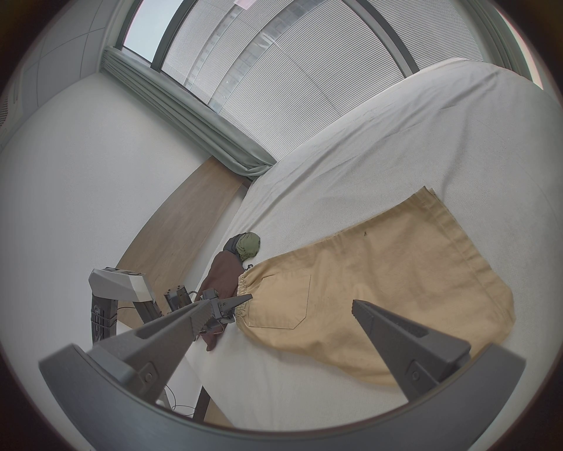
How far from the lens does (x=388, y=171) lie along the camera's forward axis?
30.2cm

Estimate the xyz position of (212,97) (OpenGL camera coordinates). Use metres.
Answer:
(-0.602, 1.119, -1.012)

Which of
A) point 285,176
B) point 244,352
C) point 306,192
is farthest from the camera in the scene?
point 285,176

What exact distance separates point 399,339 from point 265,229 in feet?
1.882

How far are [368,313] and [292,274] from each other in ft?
0.831

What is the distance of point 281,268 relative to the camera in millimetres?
350

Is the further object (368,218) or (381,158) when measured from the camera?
(381,158)

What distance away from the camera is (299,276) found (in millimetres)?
302

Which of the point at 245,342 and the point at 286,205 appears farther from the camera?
the point at 286,205

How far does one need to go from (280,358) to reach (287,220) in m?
0.394

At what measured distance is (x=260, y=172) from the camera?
1.317 meters

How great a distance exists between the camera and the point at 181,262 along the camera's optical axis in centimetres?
84.6

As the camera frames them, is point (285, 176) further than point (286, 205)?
Yes

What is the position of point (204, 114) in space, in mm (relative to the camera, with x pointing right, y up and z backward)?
(-623, 911, -992)

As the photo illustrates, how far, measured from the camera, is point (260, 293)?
31.8cm

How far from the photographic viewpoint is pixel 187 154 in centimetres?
114.4

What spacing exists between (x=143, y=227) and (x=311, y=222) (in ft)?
3.317

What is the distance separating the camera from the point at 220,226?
117.8 cm

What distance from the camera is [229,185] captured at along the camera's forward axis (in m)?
1.298

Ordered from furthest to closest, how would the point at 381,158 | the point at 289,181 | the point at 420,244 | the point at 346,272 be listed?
the point at 289,181, the point at 381,158, the point at 346,272, the point at 420,244

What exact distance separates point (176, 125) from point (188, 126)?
19.8 cm

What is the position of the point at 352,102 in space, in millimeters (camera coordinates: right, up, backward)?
(522, 906, -861)

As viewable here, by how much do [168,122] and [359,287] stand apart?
183.2cm
